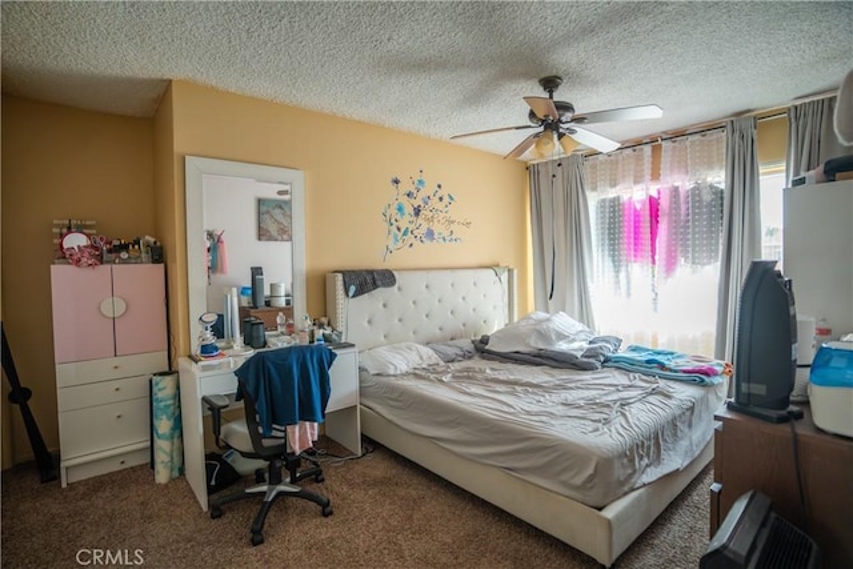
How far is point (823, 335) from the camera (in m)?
1.656
